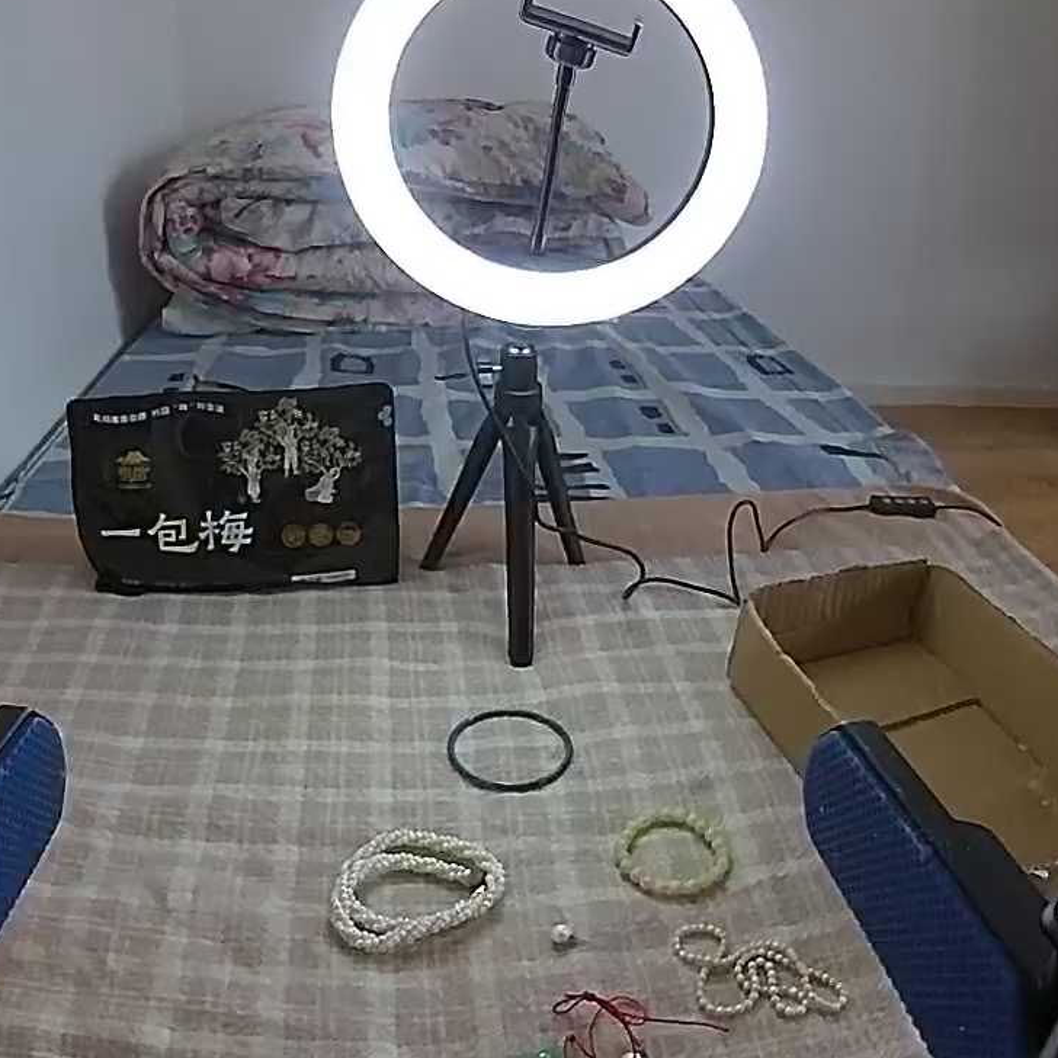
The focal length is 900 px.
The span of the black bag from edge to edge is 14.4 centimetres.
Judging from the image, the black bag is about 23.5 centimetres long.
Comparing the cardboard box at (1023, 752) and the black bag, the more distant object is the black bag.
